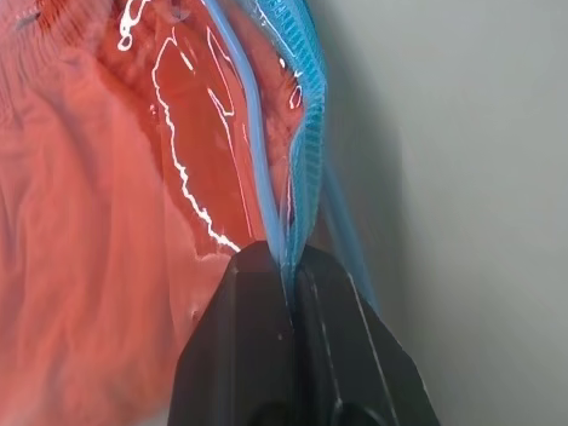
Estimate how far from the lens the surface at x=55, y=4 is. Use cm. Return JSON. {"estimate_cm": 14.9}
Estimate how far from the lens the surface at x=1, y=197 is. Use cm. Return JSON. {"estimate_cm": 15.1}
Estimate how far from the lens the surface at x=317, y=396 is. Use cm. Return JSON. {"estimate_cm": 6.1}
Estimate how far from the lens the surface at x=27, y=206 is. Use cm. Return JSON. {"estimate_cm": 14.5}
Estimate how far from the lens the surface at x=497, y=314 is. Use cm. Return JSON. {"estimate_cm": 9.7}
